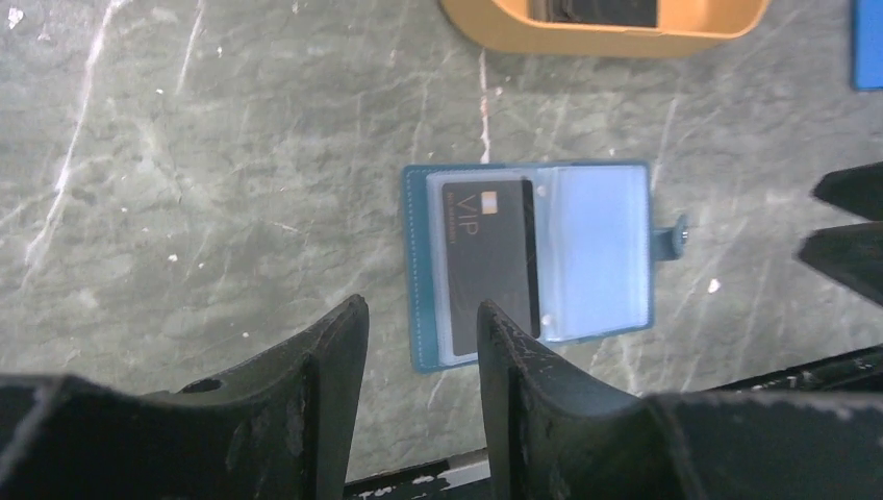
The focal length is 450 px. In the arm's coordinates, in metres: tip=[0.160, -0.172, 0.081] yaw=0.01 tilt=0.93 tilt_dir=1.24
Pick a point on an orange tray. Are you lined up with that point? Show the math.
Orange tray: at (504, 35)
Where the gripper would land, going straight down: (365, 283)
Error right in the picture ≈ 0.058 m
Error up in the picture ≈ 0.117 m
Picture right, in the arm's axes = (cos(yaw), sin(yaw)) = (cos(0.01), sin(0.01)) = (1.000, 0.010)
Picture up, in the arm's axes = (-sin(yaw), cos(yaw)) = (-0.010, 1.000)
Move = error right × picture right + error up × picture up = 0.058 × (1.000, 0.010) + 0.117 × (-0.010, 1.000) = (0.057, 0.118) m
New position = tip + move = (0.160, -0.172) + (0.057, 0.118) = (0.217, -0.054) m
Length of the move = √(0.057² + 0.118²) = 0.131 m
Lined up (within 0.02 m)? 0.131 ≥ 0.02, so no
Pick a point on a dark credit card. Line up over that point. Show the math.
Dark credit card: at (488, 207)
Where the gripper would land, going straight down: (365, 283)
Error right in the picture ≈ 0.060 m
Error up in the picture ≈ 0.037 m
Picture right, in the arm's axes = (cos(yaw), sin(yaw)) = (cos(0.01), sin(0.01)) = (1.000, 0.010)
Picture up, in the arm's axes = (-sin(yaw), cos(yaw)) = (-0.010, 1.000)
Move = error right × picture right + error up × picture up = 0.060 × (1.000, 0.010) + 0.037 × (-0.010, 1.000) = (0.060, 0.038) m
New position = tip + move = (0.160, -0.172) + (0.060, 0.038) = (0.220, -0.134) m
Length of the move = √(0.060² + 0.038²) = 0.071 m
Lined up before moving (within 0.02 m)? 0.071 ≥ 0.02, so no
